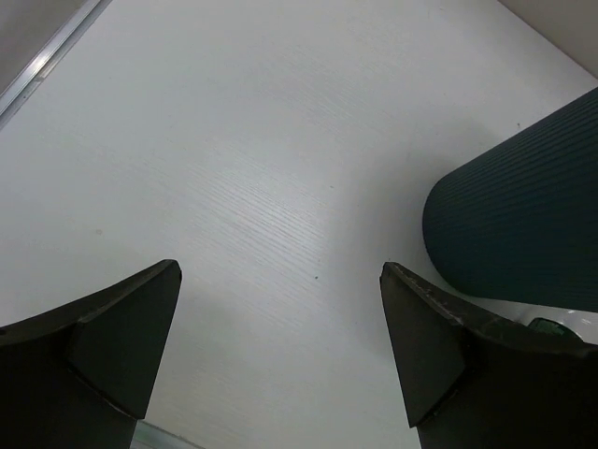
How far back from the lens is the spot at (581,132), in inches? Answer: Somewhere near 9 inches.
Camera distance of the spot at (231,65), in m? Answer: Around 0.41 meters.
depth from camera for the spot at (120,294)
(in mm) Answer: Approximately 104 millimeters.
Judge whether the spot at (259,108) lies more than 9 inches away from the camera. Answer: Yes.
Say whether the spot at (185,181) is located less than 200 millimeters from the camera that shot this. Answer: No.
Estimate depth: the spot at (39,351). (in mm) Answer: Looks like 69 millimeters.
